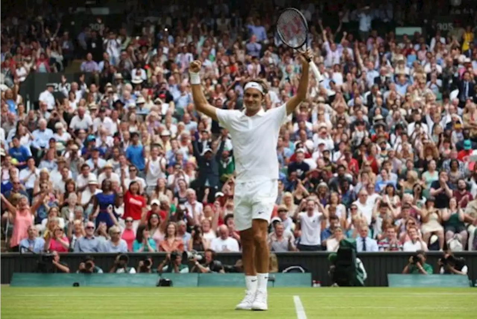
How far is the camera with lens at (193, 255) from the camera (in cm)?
2104.7
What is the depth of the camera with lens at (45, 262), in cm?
2126.6
